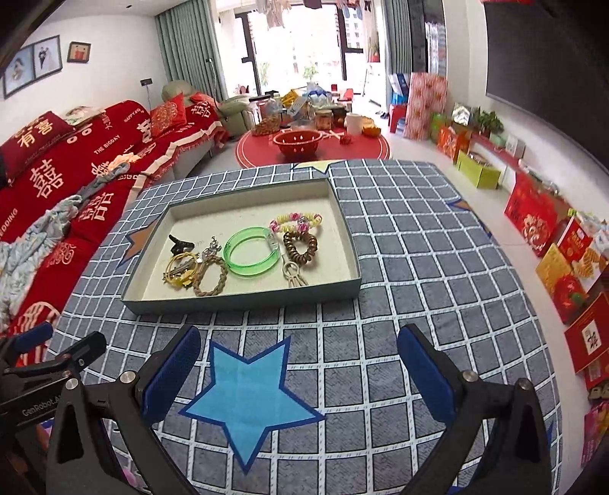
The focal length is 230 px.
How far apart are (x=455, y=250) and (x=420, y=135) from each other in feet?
7.932

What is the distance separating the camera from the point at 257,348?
21.6 centimetres

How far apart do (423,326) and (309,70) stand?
482.1 cm

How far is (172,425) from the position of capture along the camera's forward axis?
0.526ft

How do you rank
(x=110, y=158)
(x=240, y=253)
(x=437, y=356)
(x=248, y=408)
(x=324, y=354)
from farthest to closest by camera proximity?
(x=110, y=158), (x=240, y=253), (x=324, y=354), (x=248, y=408), (x=437, y=356)

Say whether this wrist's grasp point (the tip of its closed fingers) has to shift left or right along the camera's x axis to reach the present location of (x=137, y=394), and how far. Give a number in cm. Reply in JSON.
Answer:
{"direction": "left", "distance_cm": 5.4}

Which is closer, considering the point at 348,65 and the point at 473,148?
the point at 473,148

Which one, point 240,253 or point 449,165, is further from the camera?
point 449,165

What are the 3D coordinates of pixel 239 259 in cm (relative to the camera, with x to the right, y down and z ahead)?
(-7.6, 0.0, 29.6)

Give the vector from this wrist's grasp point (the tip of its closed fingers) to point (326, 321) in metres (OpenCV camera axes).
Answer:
(0.027, 0.025, 0.099)

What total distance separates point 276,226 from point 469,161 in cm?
186.4

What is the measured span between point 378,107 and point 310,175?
3.776 m

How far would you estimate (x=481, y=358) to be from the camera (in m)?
0.169

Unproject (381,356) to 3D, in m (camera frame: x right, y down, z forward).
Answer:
(0.077, 0.090, 0.196)

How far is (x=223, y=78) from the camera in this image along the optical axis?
7.754ft

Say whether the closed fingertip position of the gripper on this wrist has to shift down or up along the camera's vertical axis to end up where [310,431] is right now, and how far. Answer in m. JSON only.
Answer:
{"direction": "down", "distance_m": 0.106}

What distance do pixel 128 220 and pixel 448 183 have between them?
2.309ft

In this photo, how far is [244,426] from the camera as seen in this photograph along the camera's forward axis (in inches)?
6.42

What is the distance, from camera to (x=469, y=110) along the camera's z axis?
4.927 ft

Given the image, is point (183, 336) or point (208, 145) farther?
point (208, 145)

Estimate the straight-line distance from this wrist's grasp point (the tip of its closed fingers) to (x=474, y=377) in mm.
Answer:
94

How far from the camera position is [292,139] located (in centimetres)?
83.6

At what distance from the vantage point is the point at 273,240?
29.3 centimetres

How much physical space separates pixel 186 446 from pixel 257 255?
238 millimetres

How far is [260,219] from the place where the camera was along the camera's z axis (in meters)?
0.352

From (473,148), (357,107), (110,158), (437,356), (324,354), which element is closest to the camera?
(437,356)

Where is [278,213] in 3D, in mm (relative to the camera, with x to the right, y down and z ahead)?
(-30, -72, 358)
